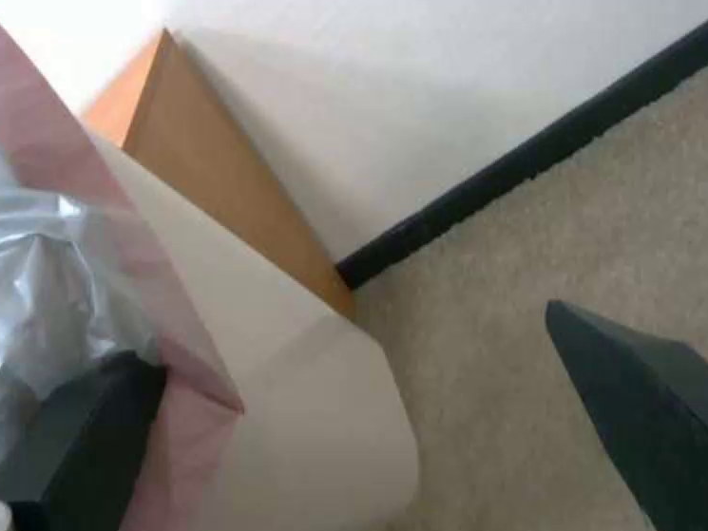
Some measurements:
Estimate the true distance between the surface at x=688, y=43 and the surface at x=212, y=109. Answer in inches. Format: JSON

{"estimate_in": 24.3}

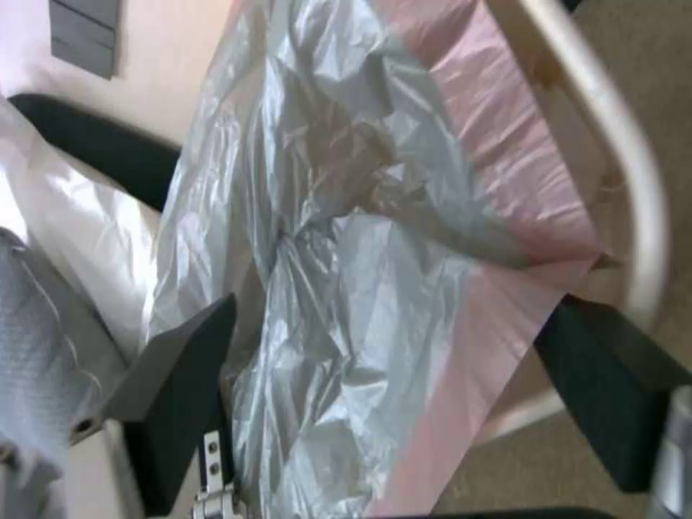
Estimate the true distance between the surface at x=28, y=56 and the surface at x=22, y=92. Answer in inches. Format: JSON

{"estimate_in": 2.7}

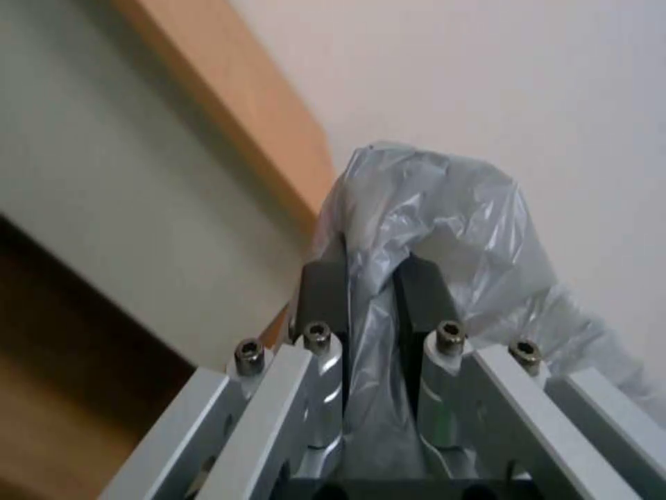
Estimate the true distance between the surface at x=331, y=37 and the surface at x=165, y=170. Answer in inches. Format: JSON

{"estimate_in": 14.5}

